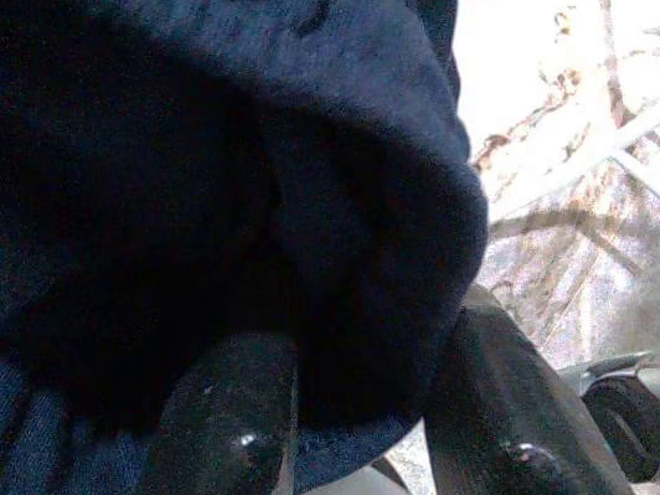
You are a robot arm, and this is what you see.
**Question:** How far from the camera would you say the spot at (307, 238) is? Reply in plain English.
**Answer:** 8.7 centimetres from the camera.

**Question:** How far away from the viewer does the spot at (602, 205) sit? Reply in plain English.
**Answer:** It's 83.9 centimetres away.

**Question:** What distance separates the spot at (139, 424) from the camera? Reply in plain English.
**Answer:** Around 8.7 centimetres.

**Question:** What is the Euclidean distance between the spot at (577, 145) and the spot at (602, 205)? Reply in plain English.
**Answer:** Just about 10.7 centimetres.

**Question:** From where this photo was taken, how far away is the spot at (514, 448)? Reply in plain English.
**Answer:** The depth is 5.6 centimetres.

